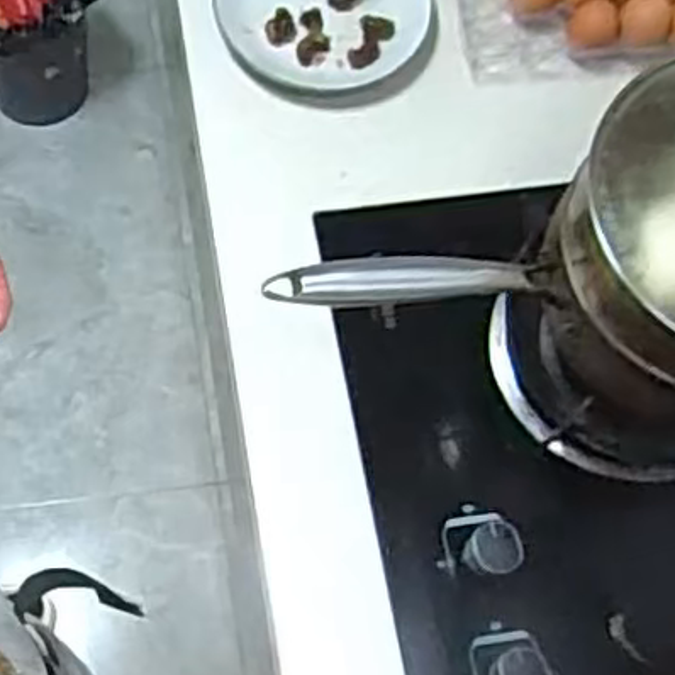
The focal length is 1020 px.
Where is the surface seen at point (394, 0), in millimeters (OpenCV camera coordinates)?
(51, -328, 1071)

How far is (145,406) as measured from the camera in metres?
1.831

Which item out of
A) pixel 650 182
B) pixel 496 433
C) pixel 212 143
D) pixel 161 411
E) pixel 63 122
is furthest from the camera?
pixel 63 122

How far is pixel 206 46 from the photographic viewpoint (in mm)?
1051

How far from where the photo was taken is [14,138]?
207.4 centimetres

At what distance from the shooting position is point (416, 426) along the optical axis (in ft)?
2.978

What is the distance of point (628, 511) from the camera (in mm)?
856

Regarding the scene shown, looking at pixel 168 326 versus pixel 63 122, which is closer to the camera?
pixel 168 326

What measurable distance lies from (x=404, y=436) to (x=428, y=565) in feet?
0.394

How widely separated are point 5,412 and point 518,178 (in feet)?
3.742

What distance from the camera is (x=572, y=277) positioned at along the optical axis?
768 millimetres

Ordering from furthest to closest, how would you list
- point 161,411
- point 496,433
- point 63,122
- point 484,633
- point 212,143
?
point 63,122 → point 161,411 → point 212,143 → point 496,433 → point 484,633

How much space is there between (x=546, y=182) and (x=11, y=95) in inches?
54.18

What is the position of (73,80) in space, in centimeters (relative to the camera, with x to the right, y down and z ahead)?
(-50.9, -49.1, 198.1)

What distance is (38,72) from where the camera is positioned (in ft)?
6.349

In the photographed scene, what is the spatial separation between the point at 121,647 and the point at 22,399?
490mm

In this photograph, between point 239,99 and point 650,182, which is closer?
point 650,182

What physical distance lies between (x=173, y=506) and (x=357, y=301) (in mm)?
1143

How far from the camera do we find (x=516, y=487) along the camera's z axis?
880 millimetres

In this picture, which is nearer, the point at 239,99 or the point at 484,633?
the point at 484,633

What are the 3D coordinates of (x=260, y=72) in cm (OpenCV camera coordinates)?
(-7.9, -25.7, 103.8)

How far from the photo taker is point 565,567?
0.846 m

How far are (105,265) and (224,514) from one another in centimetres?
55.8
